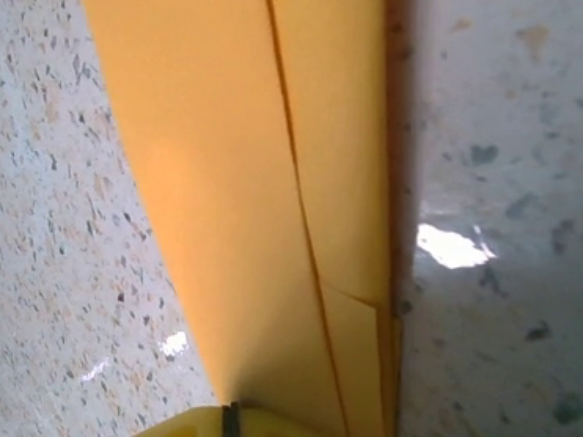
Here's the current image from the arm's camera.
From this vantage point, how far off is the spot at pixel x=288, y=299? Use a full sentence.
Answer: In camera coordinates, the spot at pixel x=288, y=299 has a depth of 8 cm.
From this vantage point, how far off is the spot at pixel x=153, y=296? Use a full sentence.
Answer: In camera coordinates, the spot at pixel x=153, y=296 has a depth of 11 cm.
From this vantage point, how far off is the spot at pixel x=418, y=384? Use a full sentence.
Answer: In camera coordinates, the spot at pixel x=418, y=384 has a depth of 7 cm.
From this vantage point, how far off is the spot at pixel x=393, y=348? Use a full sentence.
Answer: In camera coordinates, the spot at pixel x=393, y=348 has a depth of 7 cm.
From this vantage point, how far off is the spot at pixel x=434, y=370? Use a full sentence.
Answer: In camera coordinates, the spot at pixel x=434, y=370 has a depth of 7 cm.
